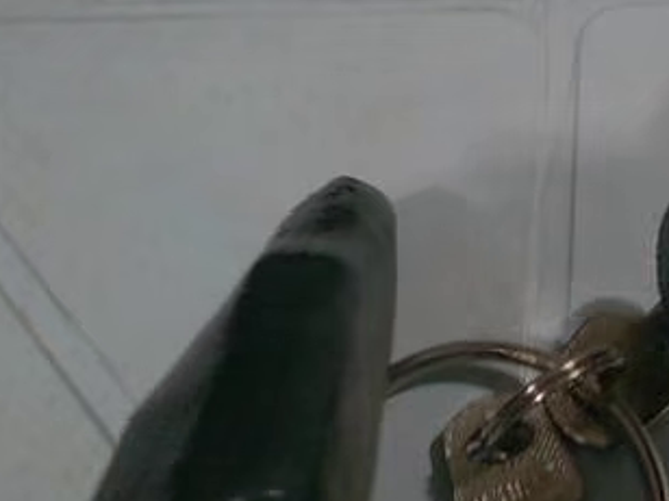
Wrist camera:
Compare the spot at pixel <309, 374> with the keys at pixel <524, 491>: which one is closer to the camera?
spot at pixel <309, 374>
Between the spot at pixel <24, 5> and the spot at pixel <622, 276>, which is further from where the shot was taken?
spot at pixel <24, 5>
What depth does the camera see the spot at pixel <415, 450> at? In cm, please.
10.4
Give me the range from the camera to the spot at pixel <541, 157>. In cm, please.
12.5
